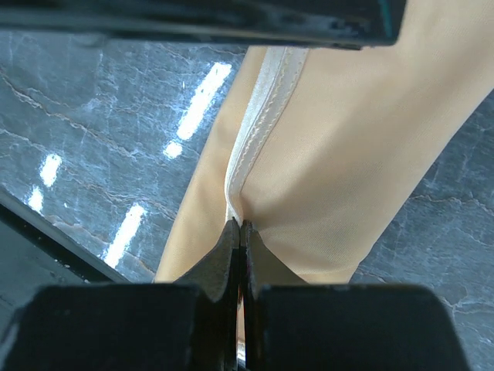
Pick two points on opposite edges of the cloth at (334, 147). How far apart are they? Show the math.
Actual size ~ 9.3 cm
Opposite edges: (237, 75), (404, 200)
Apparent size = sqrt((404 - 237)**2 + (200 - 75)**2) = 209 px
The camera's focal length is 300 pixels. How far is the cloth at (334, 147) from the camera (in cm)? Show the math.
Depth = focal length * actual size / apparent size = 300 * 9.3 / 209 = 13.3 cm
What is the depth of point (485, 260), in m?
0.136
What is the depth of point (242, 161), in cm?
14.2
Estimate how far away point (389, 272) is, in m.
0.148
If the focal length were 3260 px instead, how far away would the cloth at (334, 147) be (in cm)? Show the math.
Depth = focal length * actual size / apparent size = 3260 * 9.3 / 209 = 145.1 cm
